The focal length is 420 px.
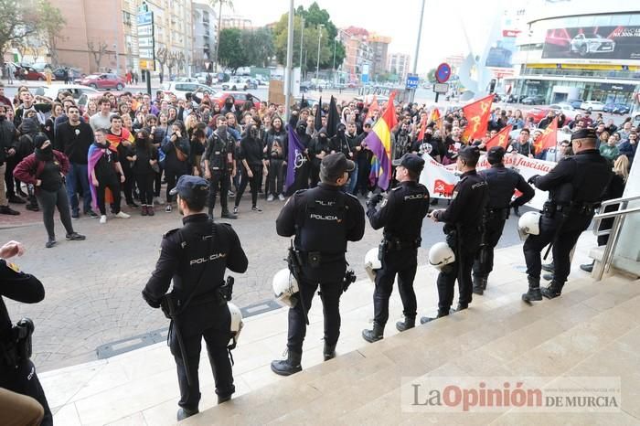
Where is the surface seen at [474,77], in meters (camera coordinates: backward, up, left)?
(-17.55, 5.68, -6.48)

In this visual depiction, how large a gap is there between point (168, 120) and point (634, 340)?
8813mm

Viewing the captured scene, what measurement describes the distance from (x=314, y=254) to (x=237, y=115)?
9.88 metres

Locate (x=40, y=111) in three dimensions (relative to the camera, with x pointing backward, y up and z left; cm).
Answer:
(-950, 231, 632)

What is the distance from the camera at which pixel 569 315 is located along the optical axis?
438cm

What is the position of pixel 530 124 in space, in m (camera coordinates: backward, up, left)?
(-16.84, 3.54, -8.46)

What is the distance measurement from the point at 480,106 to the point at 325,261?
7.65 meters

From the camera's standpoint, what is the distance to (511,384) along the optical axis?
2.96 m

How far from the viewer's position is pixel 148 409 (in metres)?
3.25

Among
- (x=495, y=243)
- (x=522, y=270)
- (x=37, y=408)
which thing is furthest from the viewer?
(x=522, y=270)

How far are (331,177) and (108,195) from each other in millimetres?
6303

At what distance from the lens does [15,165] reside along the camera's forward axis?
26.6 feet

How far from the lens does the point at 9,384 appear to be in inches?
94.9

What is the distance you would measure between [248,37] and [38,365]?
252ft

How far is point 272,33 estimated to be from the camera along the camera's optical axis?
78188mm

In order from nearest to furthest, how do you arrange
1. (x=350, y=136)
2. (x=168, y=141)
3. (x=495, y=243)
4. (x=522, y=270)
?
(x=495, y=243) < (x=522, y=270) < (x=168, y=141) < (x=350, y=136)

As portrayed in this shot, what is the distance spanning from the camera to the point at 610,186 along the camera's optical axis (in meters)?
6.98

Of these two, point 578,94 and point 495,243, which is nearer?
point 495,243

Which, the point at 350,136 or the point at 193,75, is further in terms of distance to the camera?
the point at 193,75

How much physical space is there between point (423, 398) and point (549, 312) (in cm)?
248

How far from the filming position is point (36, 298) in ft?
8.44

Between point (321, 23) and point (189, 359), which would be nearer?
point (189, 359)

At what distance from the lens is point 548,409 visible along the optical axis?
259cm
